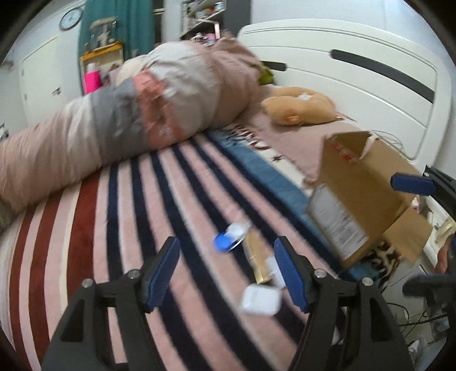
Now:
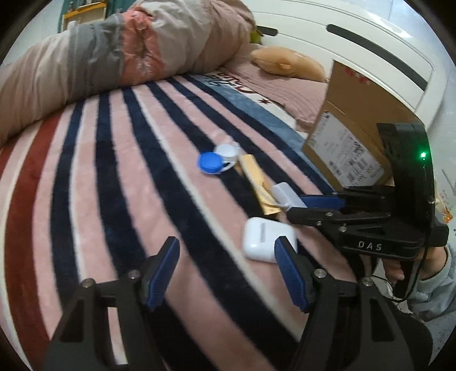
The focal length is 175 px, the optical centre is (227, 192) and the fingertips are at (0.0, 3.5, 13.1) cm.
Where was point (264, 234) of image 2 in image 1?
[255, 298]
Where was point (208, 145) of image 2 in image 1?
[223, 223]
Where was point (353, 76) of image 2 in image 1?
[340, 153]
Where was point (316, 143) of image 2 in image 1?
[315, 208]
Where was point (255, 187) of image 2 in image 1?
[254, 261]
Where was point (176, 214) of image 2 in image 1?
[199, 280]
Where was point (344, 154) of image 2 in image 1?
[336, 221]
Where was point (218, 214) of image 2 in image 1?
[227, 281]
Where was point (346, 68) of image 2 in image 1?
[334, 144]
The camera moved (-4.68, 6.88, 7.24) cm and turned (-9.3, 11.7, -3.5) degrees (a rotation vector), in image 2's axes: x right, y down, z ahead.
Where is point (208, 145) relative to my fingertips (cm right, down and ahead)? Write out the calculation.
Match in image 1: (223, 223)
Lens distortion: small
With the camera's turn undone = (223, 223) rotated by (9.3, -11.7, 3.5) degrees = (186, 193)
Disparity in y = 193 - 145 = 48 px
Pixels from centre = 193 - 192 = 1 px
Depth = (focal length * move down - pixels from centre * move ahead) / disparity = (175 * 6.88 - 1 * 7.24) / 48 = (1204 - 7.24) / 48 = 1196.76 / 48 = 24.9 cm
Right of the camera ~ -2.8 cm
Down from the camera ~ -6.9 cm
Offset = (right, down, depth) - fingertips = (-2.8, -6.9, 24.9) - (0.0, 3.5, 13.1) = (-2.8, -10.4, 11.8) cm
If I closed now, would that point be between the fingertips? no
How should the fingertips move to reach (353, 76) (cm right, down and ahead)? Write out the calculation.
Match in image 1: (340, 153)
Lens distortion: too large to triangulate
Depth ~ 14.1 cm
Right of the camera ~ 16.1 cm
Down from the camera ~ -14.8 cm
Offset = (right, down, depth) - fingertips = (16.1, -14.8, 14.1) - (0.0, 3.5, 13.1) = (16.1, -18.3, 1.0) cm
If I closed now, would that point be between the fingertips? no
